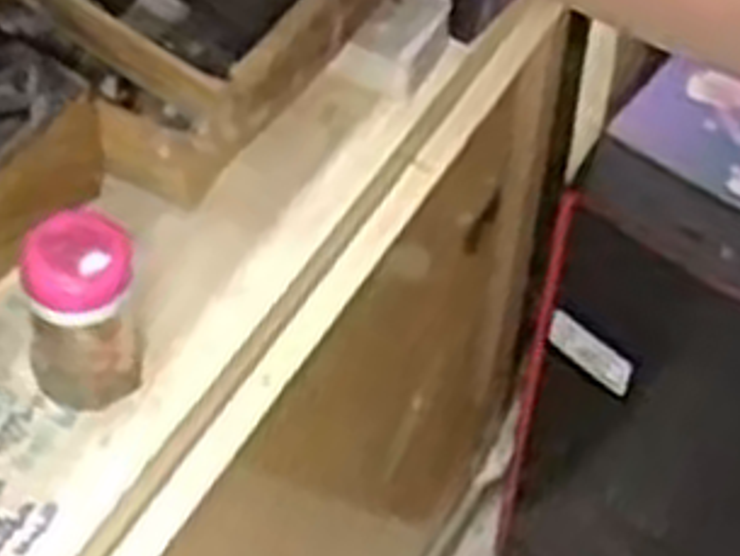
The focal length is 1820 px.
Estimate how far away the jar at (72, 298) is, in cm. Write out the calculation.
Endpoints: (72, 209), (88, 412)
Physical size ≈ 8.0 cm
Size in pixels = sqrt((88 - 72)^2 + (412 - 209)^2) = 204 px
Depth = focal length * physical size / size in pixels = 1820 * 8.0 / 204 = 71.4 cm
